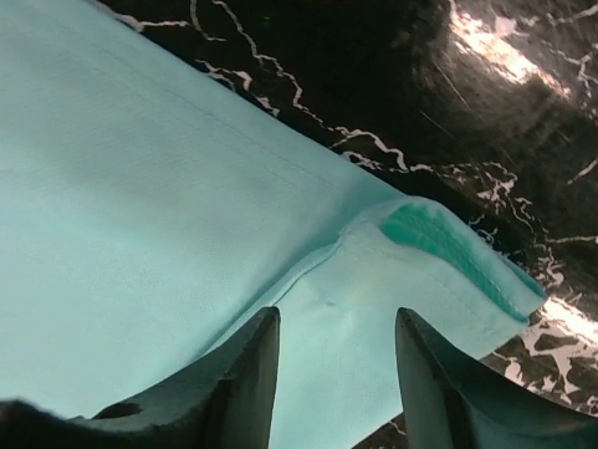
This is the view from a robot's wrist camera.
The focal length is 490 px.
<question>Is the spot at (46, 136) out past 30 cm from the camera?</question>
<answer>No</answer>
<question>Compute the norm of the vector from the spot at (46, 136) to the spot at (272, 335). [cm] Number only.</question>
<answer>10</answer>
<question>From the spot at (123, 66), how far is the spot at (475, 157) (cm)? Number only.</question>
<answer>11</answer>
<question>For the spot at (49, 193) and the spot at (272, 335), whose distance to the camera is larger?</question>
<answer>spot at (49, 193)</answer>
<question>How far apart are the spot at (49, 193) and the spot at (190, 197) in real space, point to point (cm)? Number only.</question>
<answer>5</answer>
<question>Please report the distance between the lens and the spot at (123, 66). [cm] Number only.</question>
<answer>15</answer>
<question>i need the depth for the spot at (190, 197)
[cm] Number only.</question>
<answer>18</answer>
